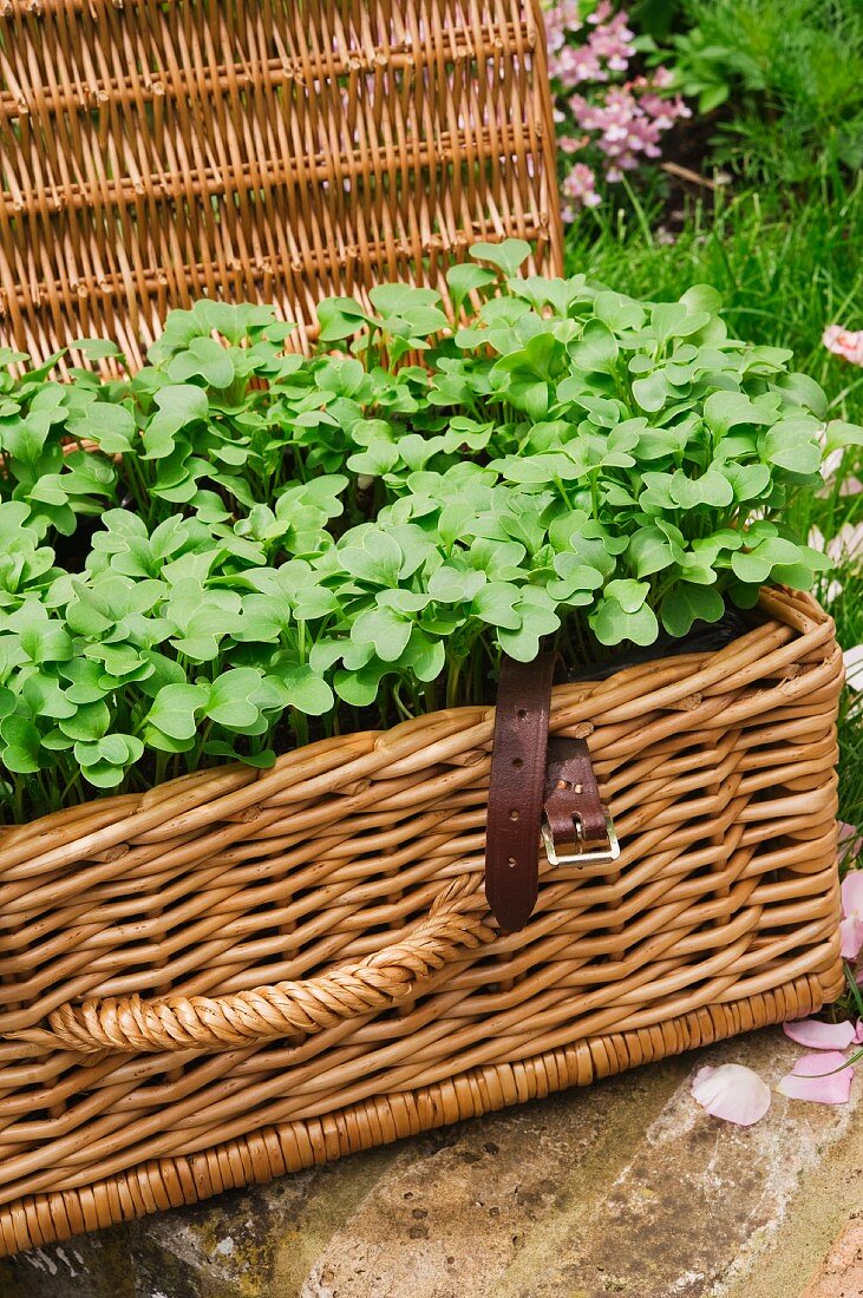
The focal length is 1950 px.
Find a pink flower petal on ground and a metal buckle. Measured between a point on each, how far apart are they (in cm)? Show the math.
Pink flower petal on ground: pixel (819, 1079), depth ~ 95.5 cm
Metal buckle: pixel (579, 839), depth ~ 85.6 cm
Difference across the image ~ 17.9 cm
Depth difference = 95.5 - 85.6 = 9.9 cm
Total distance = sqrt(difference across the image**2 + depth difference**2) = sqrt(17.9**2 + 9.9**2) = 20.5 cm
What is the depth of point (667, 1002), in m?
0.947
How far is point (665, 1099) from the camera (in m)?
0.962
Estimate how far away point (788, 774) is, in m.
0.917
